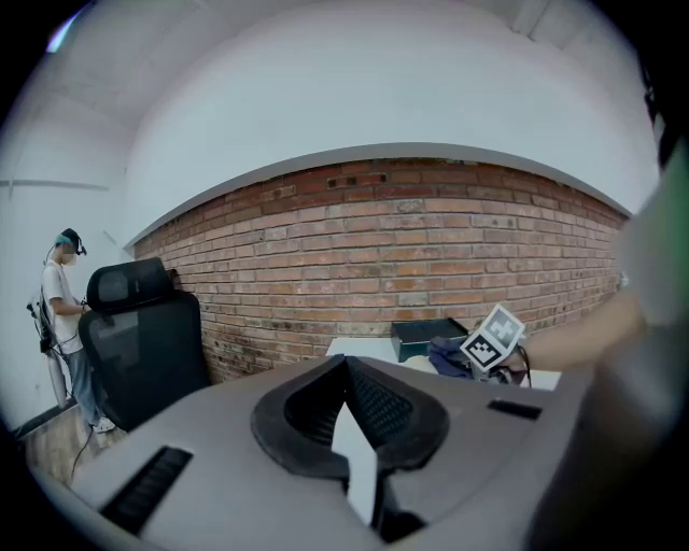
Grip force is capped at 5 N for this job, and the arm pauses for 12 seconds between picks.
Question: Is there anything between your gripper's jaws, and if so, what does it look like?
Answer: There's a thin, flat white strip between the jaws, but I can't tell whether it's being held or is just behind them.

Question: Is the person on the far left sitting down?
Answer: No, that person is standing.

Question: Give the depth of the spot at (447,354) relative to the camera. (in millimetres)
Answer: roughly 324 millimeters

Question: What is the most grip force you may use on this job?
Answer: The grip force is capped at 5 N.

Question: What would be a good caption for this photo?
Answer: Gripper view of a brick-walled workroom

